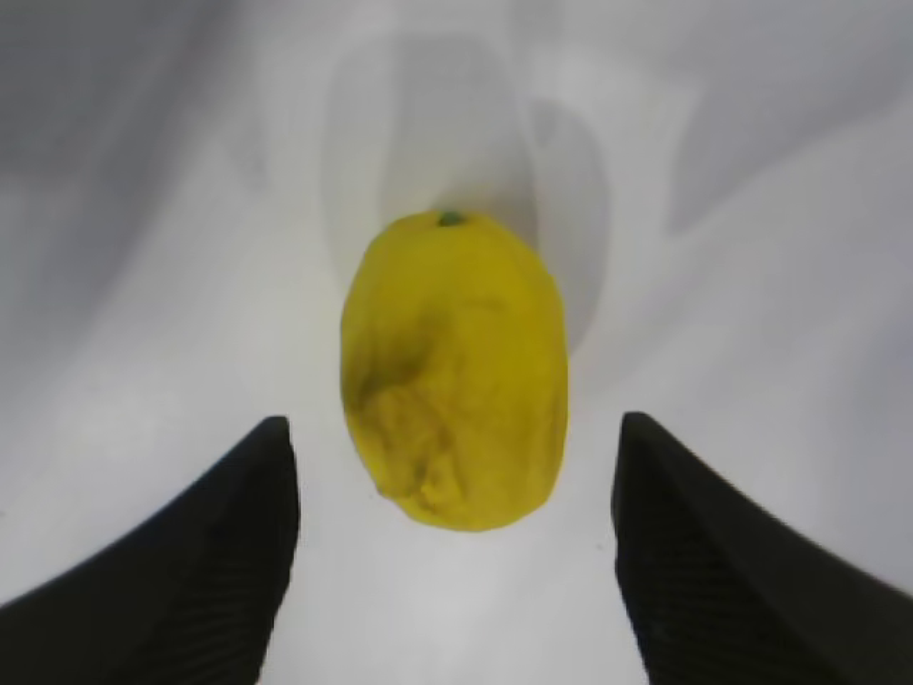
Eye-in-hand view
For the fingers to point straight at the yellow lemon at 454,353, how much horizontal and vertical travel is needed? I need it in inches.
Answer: right by 0.0 / up by 0.6
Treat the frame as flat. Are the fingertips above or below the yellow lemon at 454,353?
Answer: below
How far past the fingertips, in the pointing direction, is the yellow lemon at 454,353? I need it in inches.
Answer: 0.4
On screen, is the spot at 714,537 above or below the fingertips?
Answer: below
